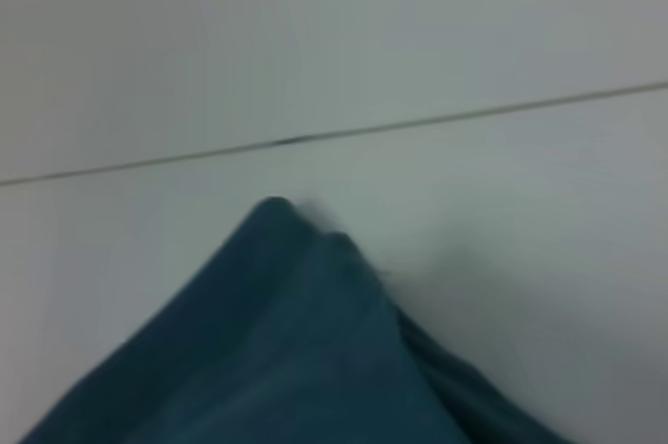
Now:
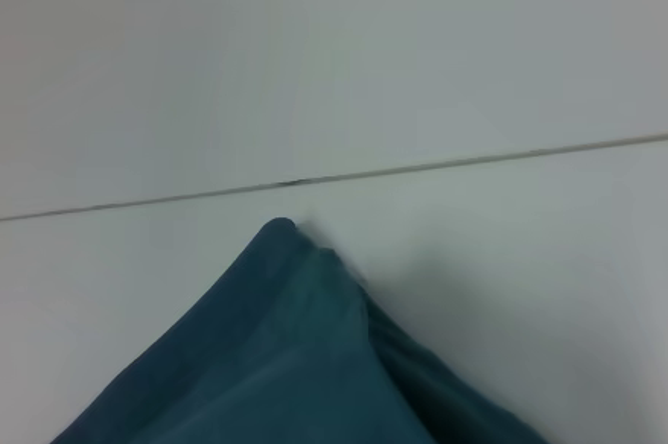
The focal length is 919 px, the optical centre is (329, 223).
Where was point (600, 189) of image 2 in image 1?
out of view
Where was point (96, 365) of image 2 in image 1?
[44, 376]
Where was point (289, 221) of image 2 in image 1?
[286, 201]
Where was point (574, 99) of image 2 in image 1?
[635, 45]
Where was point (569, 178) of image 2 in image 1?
[637, 137]
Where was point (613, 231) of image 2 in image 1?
out of view
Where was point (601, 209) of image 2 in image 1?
out of view
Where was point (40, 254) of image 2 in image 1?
out of view
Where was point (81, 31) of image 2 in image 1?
out of view
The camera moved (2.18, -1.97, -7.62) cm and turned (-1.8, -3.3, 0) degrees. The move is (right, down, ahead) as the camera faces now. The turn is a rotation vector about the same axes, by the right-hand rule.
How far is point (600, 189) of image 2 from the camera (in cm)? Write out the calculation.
Same point in image 1: out of view, so can't triangulate
Estimated depth ≈ 36.9 cm
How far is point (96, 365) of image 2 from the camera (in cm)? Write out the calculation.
Same point in image 1: (44, 376)
Lens distortion: small
With the camera's turn undone = (44, 376) rotated by (1.8, 3.3, 0) degrees = (102, 344)
Parallax in y = 344 − 365 = -21 px
Pixels from centre = 344 − 223 = 121 px
Depth = (focal length × move down − pixels from centre × move ahead) ÷ parallax = (919 × (-1.97) − 121 × (-7.62)) ÷ (-21) = (-1810.43 − (-922.02)) ÷ (-21) = -888.41 ÷ (-21) = 42.3 cm
